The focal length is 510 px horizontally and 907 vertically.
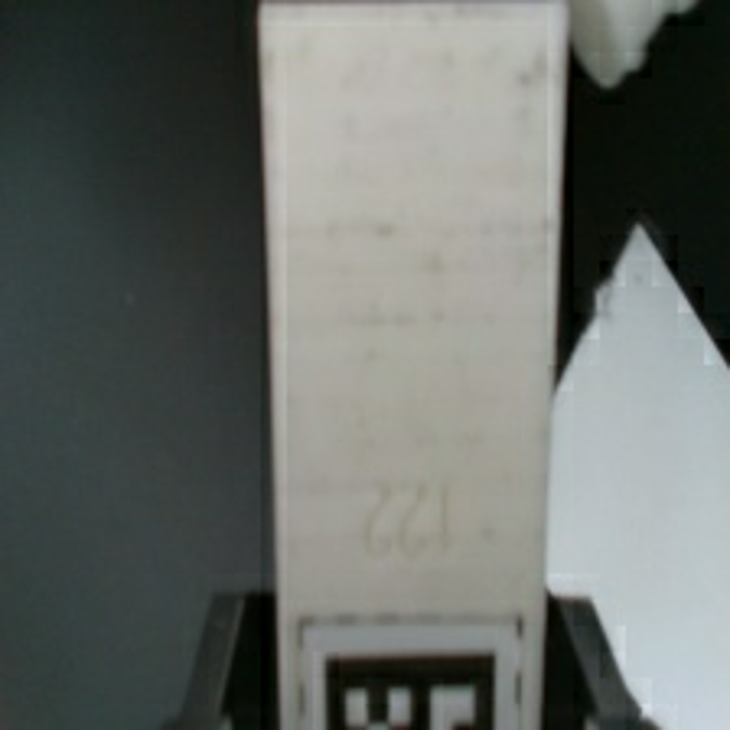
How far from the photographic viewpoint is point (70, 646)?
5.07 inches

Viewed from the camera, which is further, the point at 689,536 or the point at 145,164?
the point at 689,536

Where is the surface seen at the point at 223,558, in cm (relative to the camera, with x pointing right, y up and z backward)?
(-3.6, -2.8, -12.8)

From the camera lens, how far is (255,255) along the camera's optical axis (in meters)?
0.115

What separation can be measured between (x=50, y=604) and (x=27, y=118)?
6.5 cm

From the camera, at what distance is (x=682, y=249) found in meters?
0.123

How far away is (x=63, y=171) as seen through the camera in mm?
109

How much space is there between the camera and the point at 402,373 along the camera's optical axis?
0.205ft

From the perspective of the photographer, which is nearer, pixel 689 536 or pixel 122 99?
pixel 122 99

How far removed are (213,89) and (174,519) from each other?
58 millimetres

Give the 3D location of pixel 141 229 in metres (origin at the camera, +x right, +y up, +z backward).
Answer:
(-0.050, 0.016, -0.112)

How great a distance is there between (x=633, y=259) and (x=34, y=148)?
0.134m

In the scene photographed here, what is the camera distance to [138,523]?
12.4 centimetres

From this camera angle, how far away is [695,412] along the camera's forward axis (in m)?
0.131

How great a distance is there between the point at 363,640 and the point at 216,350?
2.54 inches

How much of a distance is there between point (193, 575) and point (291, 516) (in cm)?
7.4

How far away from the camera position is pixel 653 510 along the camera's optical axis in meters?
0.135

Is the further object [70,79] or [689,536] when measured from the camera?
[689,536]

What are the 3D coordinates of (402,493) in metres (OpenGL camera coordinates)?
(0.004, -0.010, -0.065)

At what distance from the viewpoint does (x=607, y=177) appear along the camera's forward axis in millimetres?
118

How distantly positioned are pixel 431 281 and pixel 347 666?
3.1 centimetres
